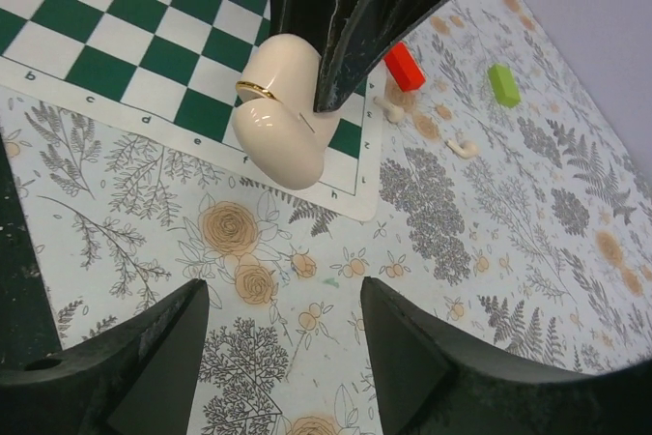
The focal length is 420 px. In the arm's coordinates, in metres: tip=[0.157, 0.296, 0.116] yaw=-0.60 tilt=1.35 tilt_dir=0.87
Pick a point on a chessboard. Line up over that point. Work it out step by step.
Chessboard: at (135, 62)
Going straight down, the gripper lands at: (212, 347)
Error right in the image ≈ -0.072 m
Error up in the image ≈ 0.198 m
Image right, in the arm's axes = (cos(yaw), sin(yaw)) = (cos(-0.60), sin(-0.60)) = (0.825, -0.565)
Image up, in the arm's axes = (-sin(yaw), cos(yaw)) = (0.565, 0.825)
Move = error right × image right + error up × image up = -0.072 × (0.825, -0.565) + 0.198 × (0.565, 0.825) = (0.052, 0.204) m
Target = tip + move = (0.157, 0.296) + (0.052, 0.204) = (0.209, 0.500) m
Length of the move = √(0.052² + 0.204²) = 0.211 m
Lined up to begin with (within 0.02 m)? 0.211 ≥ 0.02, so no
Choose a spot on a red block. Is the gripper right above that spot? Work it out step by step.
Red block: at (400, 62)
Going straight down, the gripper lands at: (212, 347)
Error right in the image ≈ 0.163 m
Error up in the image ≈ 0.285 m
Image right, in the arm's axes = (cos(yaw), sin(yaw)) = (cos(-0.60), sin(-0.60)) = (0.825, -0.565)
Image up, in the arm's axes = (-sin(yaw), cos(yaw)) = (0.565, 0.825)
Move = error right × image right + error up × image up = 0.163 × (0.825, -0.565) + 0.285 × (0.565, 0.825) = (0.295, 0.143) m
Target = tip + move = (0.157, 0.296) + (0.295, 0.143) = (0.452, 0.439) m
Length of the move = √(0.295² + 0.143²) = 0.328 m
Lined up (within 0.02 m)? 0.328 ≥ 0.02, so no
